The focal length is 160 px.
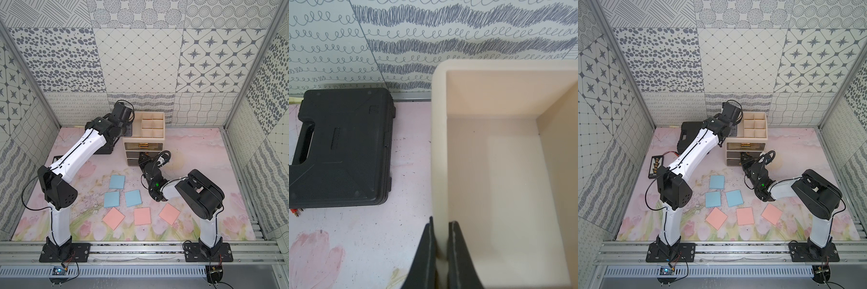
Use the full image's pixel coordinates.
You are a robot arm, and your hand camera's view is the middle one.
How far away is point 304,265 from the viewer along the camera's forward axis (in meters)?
0.321

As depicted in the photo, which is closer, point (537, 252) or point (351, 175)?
point (537, 252)

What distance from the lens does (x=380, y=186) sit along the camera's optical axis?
30.5 centimetres

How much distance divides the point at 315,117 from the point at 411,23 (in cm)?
25.7

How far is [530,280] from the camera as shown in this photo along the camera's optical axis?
13.9 cm

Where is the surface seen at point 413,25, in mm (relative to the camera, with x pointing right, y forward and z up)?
(-35, 281, 196)

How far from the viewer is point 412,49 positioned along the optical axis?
32.6 cm

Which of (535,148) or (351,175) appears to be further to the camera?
(351,175)

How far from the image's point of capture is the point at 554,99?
0.463 feet

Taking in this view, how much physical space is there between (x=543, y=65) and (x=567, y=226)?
0.131 metres

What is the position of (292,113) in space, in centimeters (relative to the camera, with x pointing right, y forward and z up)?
(-35.2, 42.3, 7.4)

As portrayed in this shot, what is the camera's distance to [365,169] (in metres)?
0.306

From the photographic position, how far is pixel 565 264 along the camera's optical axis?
0.142 metres

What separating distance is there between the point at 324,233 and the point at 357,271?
0.316 ft

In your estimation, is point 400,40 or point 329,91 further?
point 329,91

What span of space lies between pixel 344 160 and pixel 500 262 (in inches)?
11.42

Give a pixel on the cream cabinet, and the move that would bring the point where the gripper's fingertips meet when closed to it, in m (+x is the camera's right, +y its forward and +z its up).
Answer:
(439, 150), offset (-0.001, -0.001, 0.045)

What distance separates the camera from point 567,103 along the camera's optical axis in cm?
13.3
